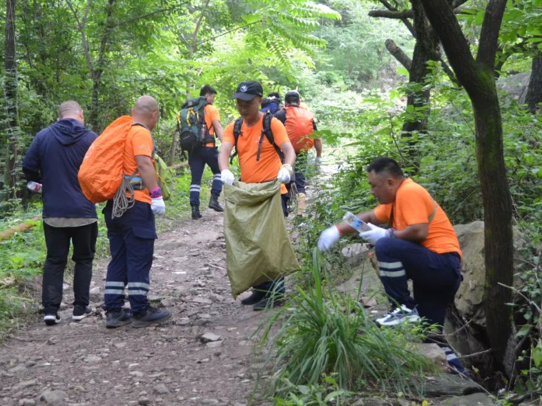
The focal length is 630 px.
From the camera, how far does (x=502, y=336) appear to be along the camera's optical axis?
461 cm

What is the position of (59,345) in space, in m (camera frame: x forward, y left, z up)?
(5.29, 1.78, -1.20)

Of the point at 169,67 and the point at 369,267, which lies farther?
the point at 169,67

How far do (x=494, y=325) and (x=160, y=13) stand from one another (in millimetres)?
8418

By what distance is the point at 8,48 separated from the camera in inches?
347

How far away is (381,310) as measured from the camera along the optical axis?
5.24 metres

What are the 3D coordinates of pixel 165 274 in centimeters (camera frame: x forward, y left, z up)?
(784, 131, -89)

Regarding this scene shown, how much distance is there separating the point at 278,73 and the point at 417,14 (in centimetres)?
2342

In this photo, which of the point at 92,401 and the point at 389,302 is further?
the point at 389,302

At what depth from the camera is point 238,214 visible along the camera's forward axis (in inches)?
227

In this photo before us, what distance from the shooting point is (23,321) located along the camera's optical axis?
5894mm

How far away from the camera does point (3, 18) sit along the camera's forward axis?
1033 centimetres

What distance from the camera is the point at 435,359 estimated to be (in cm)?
403

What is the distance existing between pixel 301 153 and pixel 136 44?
14.9 ft

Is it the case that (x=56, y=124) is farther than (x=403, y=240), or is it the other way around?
(x=56, y=124)

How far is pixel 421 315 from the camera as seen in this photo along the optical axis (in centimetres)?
485

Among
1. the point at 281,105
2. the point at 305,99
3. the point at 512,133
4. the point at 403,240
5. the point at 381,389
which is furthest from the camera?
the point at 305,99

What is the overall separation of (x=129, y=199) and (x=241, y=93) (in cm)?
147

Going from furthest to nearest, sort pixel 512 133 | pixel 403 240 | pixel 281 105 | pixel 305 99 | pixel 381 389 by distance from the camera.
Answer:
1. pixel 305 99
2. pixel 281 105
3. pixel 512 133
4. pixel 403 240
5. pixel 381 389

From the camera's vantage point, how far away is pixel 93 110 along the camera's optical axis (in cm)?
1077

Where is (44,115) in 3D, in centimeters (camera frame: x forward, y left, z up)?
(989, 356, 138)

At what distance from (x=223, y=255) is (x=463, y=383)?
5.30 metres

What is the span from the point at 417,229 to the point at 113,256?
2750mm
